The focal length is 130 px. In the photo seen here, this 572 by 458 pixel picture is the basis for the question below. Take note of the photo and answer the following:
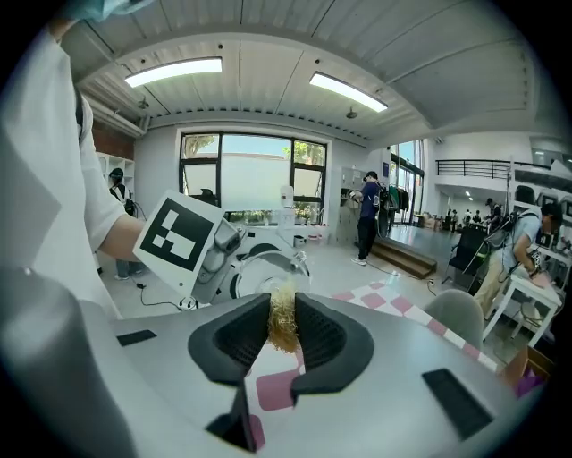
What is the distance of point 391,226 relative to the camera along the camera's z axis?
393.1 cm

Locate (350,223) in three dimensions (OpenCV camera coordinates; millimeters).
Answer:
(1590, -95, 3018)

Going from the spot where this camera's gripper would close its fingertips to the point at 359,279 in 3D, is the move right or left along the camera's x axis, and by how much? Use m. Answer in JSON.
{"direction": "right", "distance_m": 1.127}

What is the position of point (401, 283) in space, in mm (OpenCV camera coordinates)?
(1760, 836, 1555)

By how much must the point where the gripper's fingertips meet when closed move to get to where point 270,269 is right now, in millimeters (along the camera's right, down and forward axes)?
(-11, 3, 68)

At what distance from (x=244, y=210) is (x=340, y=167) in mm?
2404

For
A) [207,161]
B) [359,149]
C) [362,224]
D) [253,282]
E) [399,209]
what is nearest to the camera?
[253,282]

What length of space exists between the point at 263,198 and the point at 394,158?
15.585ft

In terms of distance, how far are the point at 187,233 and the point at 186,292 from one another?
0.178ft

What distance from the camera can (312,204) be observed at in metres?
3.553

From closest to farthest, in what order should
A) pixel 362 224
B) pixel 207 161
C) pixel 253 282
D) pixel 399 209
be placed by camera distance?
1. pixel 253 282
2. pixel 362 224
3. pixel 207 161
4. pixel 399 209

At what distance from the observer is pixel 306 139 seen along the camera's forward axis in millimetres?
3078

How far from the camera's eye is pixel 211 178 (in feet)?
9.275

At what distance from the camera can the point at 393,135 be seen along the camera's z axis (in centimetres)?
226.5

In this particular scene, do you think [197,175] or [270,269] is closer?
[270,269]

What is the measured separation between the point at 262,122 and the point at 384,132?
2954 mm

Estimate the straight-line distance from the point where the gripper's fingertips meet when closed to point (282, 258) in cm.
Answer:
7.7

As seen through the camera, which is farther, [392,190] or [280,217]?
[392,190]

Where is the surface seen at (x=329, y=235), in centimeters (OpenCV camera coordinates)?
(110.7, 20.8, 319.1)

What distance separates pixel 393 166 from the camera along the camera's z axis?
3746 mm

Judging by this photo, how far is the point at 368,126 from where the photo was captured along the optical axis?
2418mm

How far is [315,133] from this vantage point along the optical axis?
284.4cm

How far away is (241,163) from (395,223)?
5371 millimetres

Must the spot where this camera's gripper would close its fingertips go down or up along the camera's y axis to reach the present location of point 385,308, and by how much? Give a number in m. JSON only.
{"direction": "down", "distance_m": 0.206}

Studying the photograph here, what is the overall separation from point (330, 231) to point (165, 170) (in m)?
4.065

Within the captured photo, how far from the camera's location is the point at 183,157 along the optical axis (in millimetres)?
2518

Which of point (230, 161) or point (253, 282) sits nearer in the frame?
point (253, 282)
